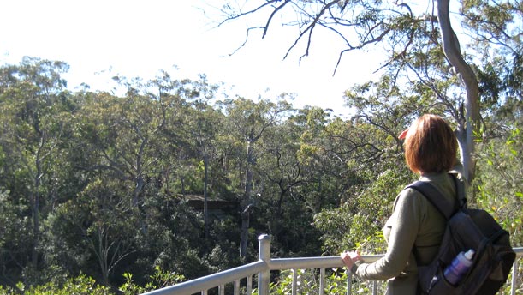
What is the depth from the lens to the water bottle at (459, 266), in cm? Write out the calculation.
Edges: (474, 250), (446, 280)
Physical span across the line of sight: about 14.9 cm
Apparent span = sqrt((474 - 446)^2 + (280 - 250)^2) = 41 px
Focal length: about 550 px
Distance from the camera = focal length * physical span / apparent span = 550 * 14.9 / 41 = 199.9 cm
